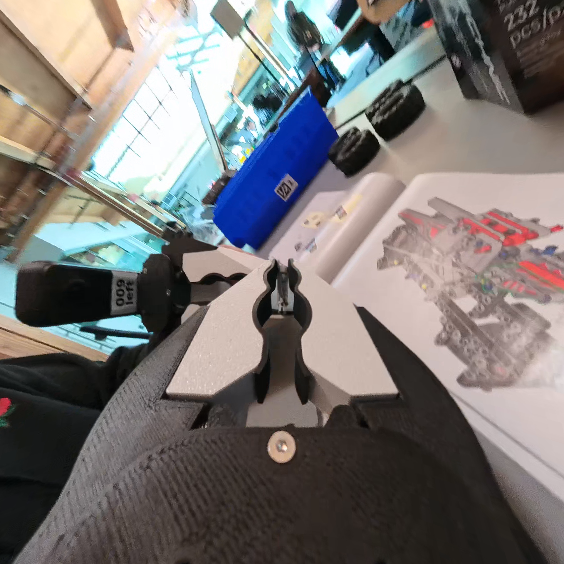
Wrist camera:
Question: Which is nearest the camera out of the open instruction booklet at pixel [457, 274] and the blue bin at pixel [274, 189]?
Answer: The open instruction booklet.

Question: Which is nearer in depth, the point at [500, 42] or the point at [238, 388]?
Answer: The point at [238, 388].

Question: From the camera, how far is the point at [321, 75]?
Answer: ~305.8 cm.

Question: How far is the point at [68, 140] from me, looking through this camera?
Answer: ~406.2 cm.

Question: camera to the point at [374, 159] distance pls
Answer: ~29.8 cm.

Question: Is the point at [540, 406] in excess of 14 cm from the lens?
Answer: No.

